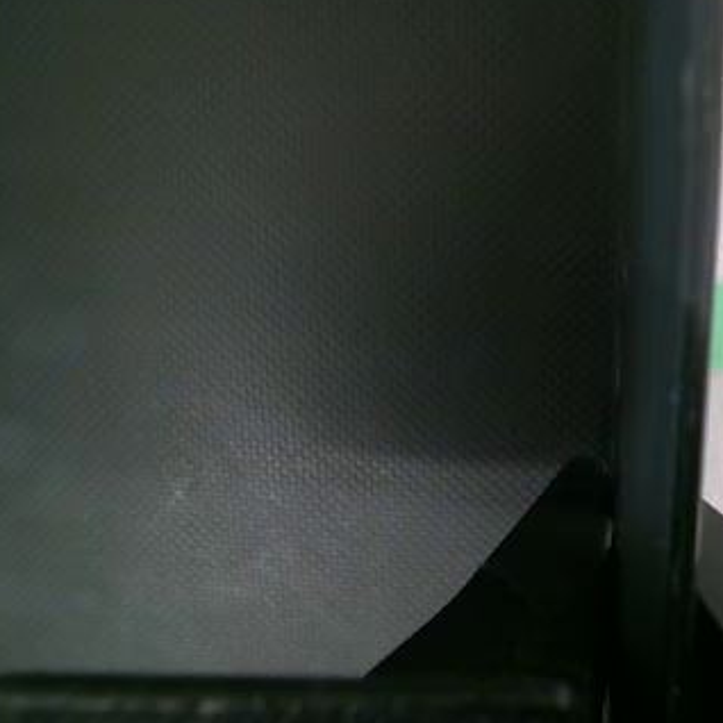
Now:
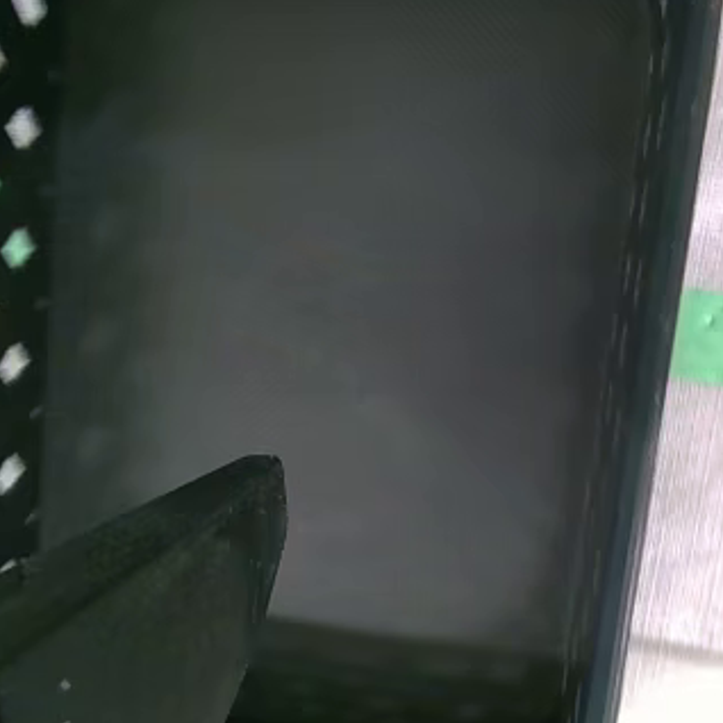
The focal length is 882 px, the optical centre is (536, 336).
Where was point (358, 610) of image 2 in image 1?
hidden
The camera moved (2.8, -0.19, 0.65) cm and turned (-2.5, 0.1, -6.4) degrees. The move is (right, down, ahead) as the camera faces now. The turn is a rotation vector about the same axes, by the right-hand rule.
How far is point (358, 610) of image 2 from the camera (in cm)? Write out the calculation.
Match in image 1: hidden, so can't triangulate
Estimated depth: about 19.4 cm
